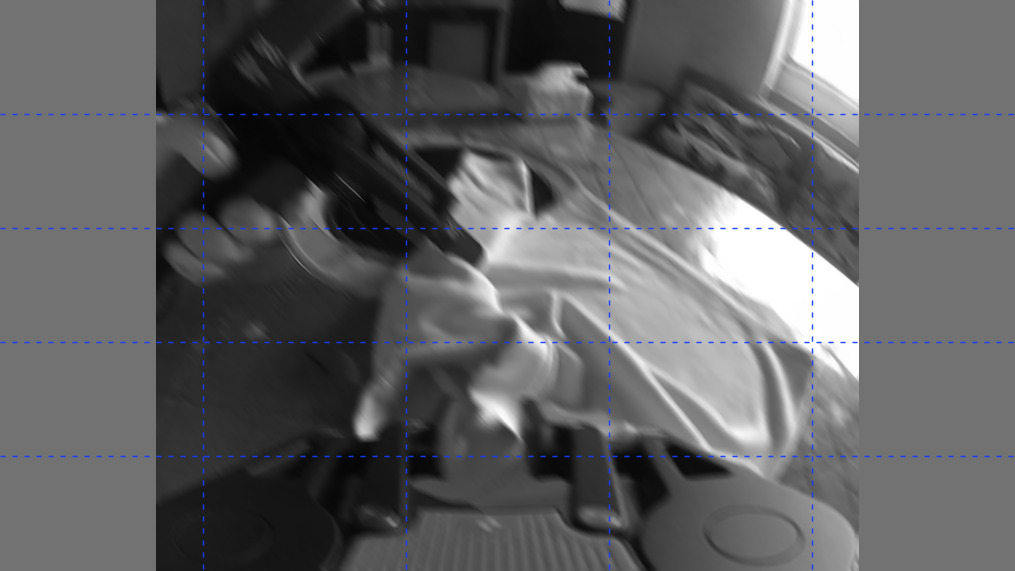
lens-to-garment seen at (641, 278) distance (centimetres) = 30.8
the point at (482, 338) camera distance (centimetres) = 18.0
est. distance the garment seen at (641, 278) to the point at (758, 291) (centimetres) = 14.7
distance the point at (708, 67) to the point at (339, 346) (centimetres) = 203.9
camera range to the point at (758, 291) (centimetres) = 32.8
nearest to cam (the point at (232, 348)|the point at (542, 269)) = point at (232, 348)
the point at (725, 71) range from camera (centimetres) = 143.1
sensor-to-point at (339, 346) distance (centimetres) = 22.7
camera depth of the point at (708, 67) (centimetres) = 147.8
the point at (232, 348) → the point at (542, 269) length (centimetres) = 23.6
